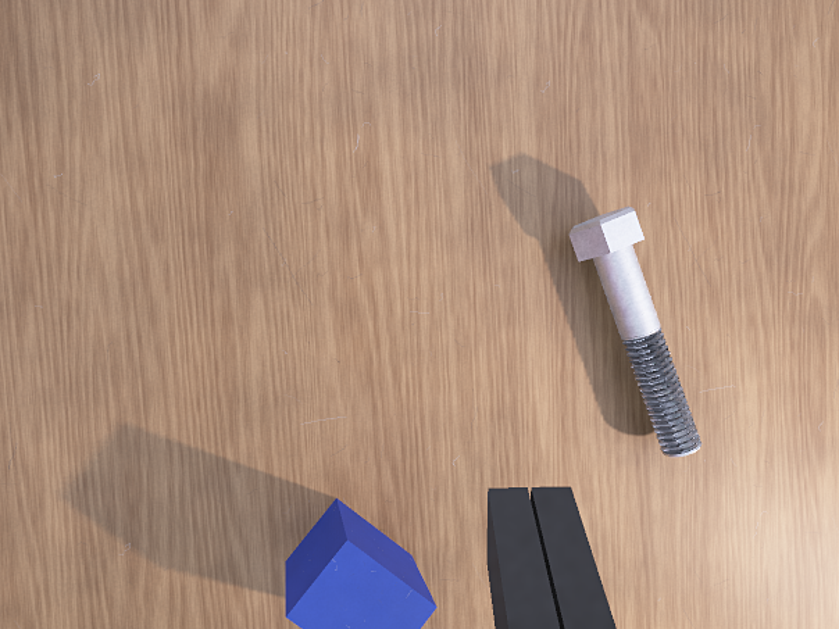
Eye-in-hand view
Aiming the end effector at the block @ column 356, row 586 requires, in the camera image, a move down.
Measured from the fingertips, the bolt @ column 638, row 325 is thirteen centimetres away.
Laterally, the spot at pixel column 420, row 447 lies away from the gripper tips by two centimetres left.
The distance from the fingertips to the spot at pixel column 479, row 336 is twelve centimetres.
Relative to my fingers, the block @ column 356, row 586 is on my left.
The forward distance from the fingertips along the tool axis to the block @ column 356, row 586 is four centimetres.
